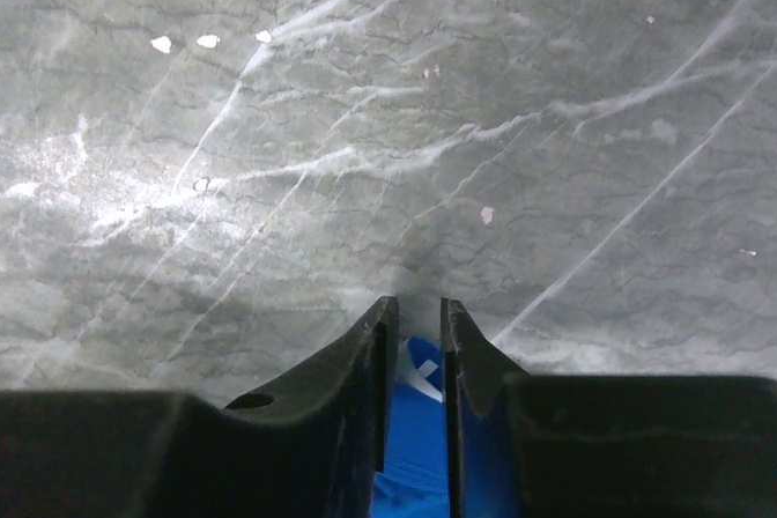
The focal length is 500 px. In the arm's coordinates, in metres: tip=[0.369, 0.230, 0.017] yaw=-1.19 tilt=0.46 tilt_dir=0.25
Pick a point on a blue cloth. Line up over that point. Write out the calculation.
Blue cloth: pixel (411, 482)
Where the gripper would land: (419, 297)
Offset right in the picture: about -0.005 m
Offset up in the picture: about -0.061 m
Picture right, in the arm's axes = (cos(yaw), sin(yaw)) = (cos(-1.19), sin(-1.19)) = (0.372, -0.928)
Picture up, in the arm's axes = (-sin(yaw), cos(yaw)) = (0.928, 0.372)
Move = offset right * picture right + offset up * picture up = -0.005 * (0.372, -0.928) + (-0.061) * (0.928, 0.372) = (-0.058, -0.018) m
New position = tip + move = (0.369, 0.230) + (-0.058, -0.018) = (0.311, 0.212) m
Length of the move = sqrt((-0.058)^2 + (-0.018)^2) = 0.061 m
Lined up already (within 0.02 m)? 0.061 >= 0.02, so no
